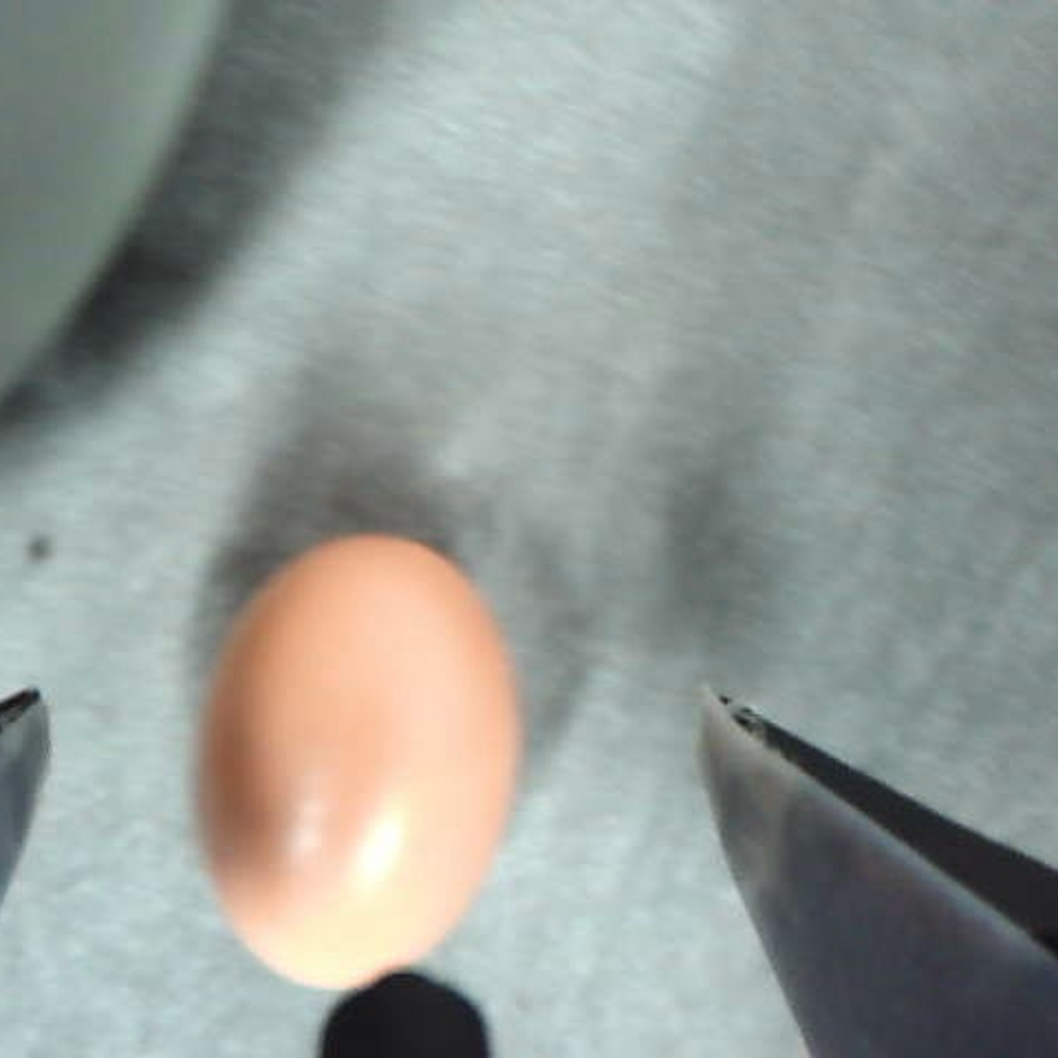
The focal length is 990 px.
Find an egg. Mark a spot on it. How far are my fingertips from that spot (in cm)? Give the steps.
Where the fingertips would meet: pixel (400, 764), depth ≈ 12.3 cm
Egg: pixel (362, 728), depth ≈ 12.0 cm
Forward = object depth - fingertip depth = 12.0 - 12.3 = -0.3 cm
Right of the fingertips ≈ -0.5 cm
Down from the fingertips ≈ -0.5 cm
Straight-line distance = √(forward² + right² + down²) = √((-0.3)² + (-0.5)² + (-0.5)²) = 0.8 cm
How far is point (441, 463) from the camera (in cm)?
15.5
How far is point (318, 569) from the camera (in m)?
0.130
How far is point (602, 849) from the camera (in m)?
0.152
